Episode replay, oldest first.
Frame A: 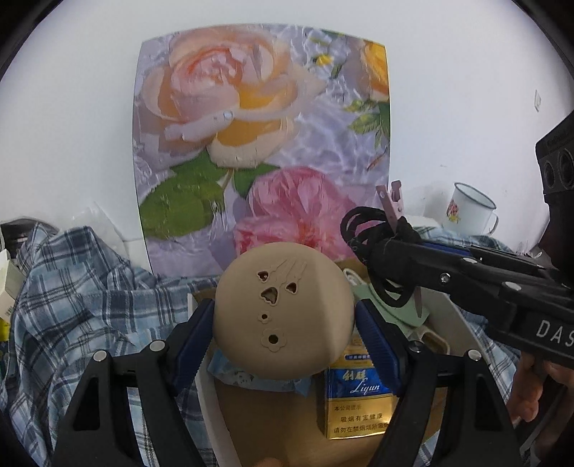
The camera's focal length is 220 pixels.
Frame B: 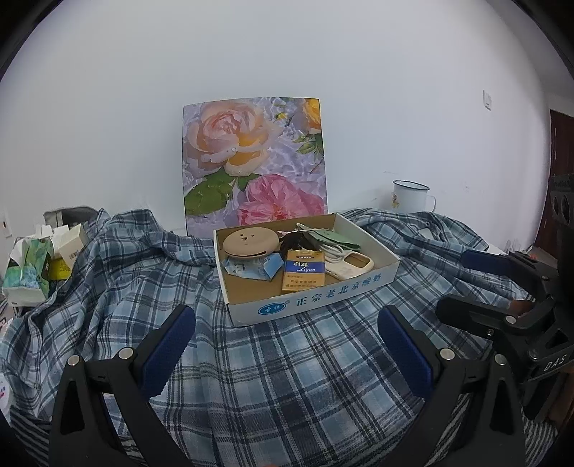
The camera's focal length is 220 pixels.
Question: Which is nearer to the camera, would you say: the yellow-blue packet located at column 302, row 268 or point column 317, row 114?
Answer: The yellow-blue packet located at column 302, row 268.

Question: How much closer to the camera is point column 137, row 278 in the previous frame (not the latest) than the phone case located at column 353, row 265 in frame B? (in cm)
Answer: 11.1 centimeters.

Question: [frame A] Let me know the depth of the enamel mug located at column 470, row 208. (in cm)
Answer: Roughly 29.6 centimeters.

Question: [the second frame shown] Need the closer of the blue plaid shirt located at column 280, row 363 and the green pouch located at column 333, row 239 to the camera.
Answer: The blue plaid shirt.

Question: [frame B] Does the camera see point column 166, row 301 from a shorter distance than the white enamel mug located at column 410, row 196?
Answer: Yes.

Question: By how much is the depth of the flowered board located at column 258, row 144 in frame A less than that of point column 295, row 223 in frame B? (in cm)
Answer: 19.9 centimeters.

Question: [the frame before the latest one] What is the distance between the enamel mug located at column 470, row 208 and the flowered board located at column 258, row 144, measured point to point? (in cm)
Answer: Roughly 37.2 centimeters.

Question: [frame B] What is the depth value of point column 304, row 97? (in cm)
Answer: Roughly 44.0 centimeters.

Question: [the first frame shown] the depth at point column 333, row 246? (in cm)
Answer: Roughly 25.8 centimeters.

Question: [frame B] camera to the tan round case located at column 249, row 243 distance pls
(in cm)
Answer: Roughly 32.4 centimeters.

